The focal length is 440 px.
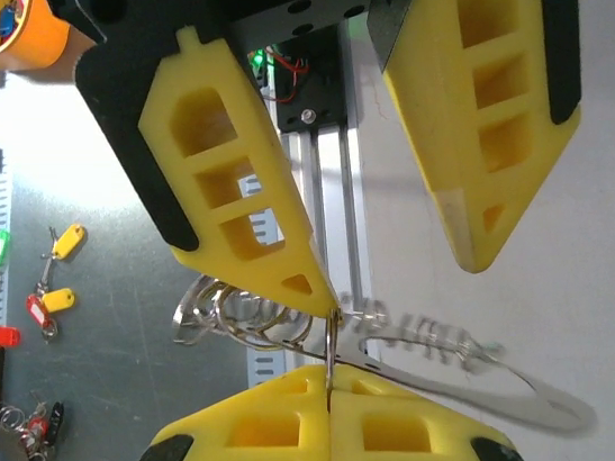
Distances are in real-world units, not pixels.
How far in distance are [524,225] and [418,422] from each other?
12.56 inches

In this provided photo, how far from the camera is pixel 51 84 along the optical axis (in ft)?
1.900

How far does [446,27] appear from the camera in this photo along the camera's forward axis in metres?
0.076

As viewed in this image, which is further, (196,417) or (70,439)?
(70,439)

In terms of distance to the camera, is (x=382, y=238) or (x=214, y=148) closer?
(x=214, y=148)

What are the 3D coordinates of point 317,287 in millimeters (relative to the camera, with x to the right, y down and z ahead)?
(2, 12, 93)

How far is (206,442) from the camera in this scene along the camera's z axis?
0.206ft

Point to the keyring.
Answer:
[331,363]

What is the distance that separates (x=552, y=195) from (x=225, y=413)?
1.131ft

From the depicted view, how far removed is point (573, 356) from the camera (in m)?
0.321

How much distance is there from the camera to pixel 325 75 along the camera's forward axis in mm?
421

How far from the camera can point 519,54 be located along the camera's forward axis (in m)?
0.078

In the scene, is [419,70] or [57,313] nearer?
[419,70]

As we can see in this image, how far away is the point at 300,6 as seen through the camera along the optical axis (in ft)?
0.353

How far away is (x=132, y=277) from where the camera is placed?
1.599 feet

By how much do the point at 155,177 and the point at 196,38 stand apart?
0.025 metres

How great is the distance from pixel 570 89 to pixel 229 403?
84 millimetres

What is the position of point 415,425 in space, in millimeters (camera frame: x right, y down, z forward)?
(17, 31, 70)
